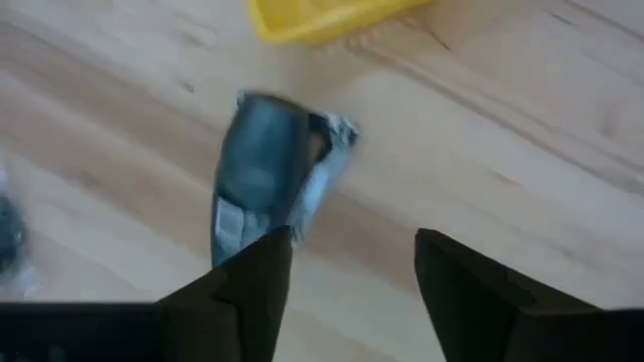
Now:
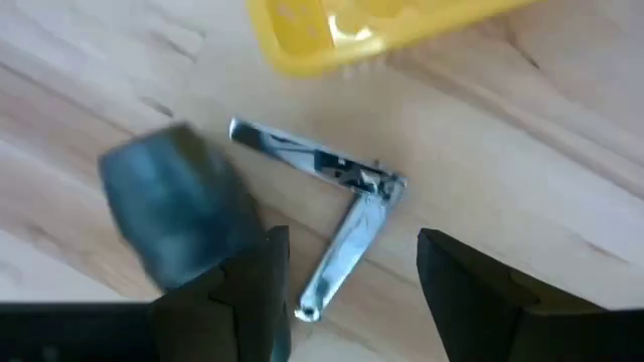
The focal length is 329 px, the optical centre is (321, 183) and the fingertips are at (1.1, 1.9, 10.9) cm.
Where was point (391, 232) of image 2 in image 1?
[353, 169]
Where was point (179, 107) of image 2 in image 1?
[198, 84]
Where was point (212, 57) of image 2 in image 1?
[222, 48]
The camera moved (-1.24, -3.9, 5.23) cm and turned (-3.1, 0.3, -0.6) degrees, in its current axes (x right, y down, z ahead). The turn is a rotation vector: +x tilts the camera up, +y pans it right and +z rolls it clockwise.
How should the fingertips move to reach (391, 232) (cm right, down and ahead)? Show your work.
In image 1: (353, 169)
Lens distortion: small
Without the rotation = (353, 169) rotated by (3.1, -0.3, 0.6) degrees = (352, 151)
Parallax in y = 151 - 232 = -81 px
Pixels from centre = 151 - 183 = -32 px
Depth = (focal length · move down - pixels from centre · move ahead) / parallax = (329 · (-3.9) - (-32) · 5.23) / (-81) = (-1283.1 - (-167.36)) / (-81) = -1115.74 / (-81) = 13.8 cm
Right of the camera = (x - centre x) · depth / focal length = (391 - 321) · 13.8 / 329 = 2.9 cm
Down from the camera = (y - centre y) · depth / focal length = (232 - 183) · 13.8 / 329 = 2.1 cm
Offset = (right, down, depth) - fingertips = (2.9, 2.1, 13.8) - (1.1, 1.9, 10.9) = (1.8, 0.2, 2.9) cm
Between the fingers? no
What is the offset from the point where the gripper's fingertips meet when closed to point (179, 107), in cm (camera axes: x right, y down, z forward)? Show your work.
In image 1: (198, 84)
Lens distortion: small
Without the rotation = (198, 84) rotated by (3.1, -0.3, 0.6) degrees = (195, 63)
Parallax in y = 63 - 107 = -44 px
Pixels from centre = 63 - 183 = -120 px
Depth = (focal length · move down - pixels from centre · move ahead) / parallax = (329 · (-3.9) - (-120) · 5.23) / (-44) = (-1283.1 - (-627.6)) / (-44) = -655.5 / (-44) = 14.9 cm
Right of the camera = (x - centre x) · depth / focal length = (179 - 321) · 14.9 / 329 = -6.4 cm
Down from the camera = (y - centre y) · depth / focal length = (107 - 183) · 14.9 / 329 = -3.4 cm
Offset = (right, down, depth) - fingertips = (-6.4, -3.4, 14.9) - (1.1, 1.9, 10.9) = (-7.5, -5.3, 4.0) cm
Between the fingers? no
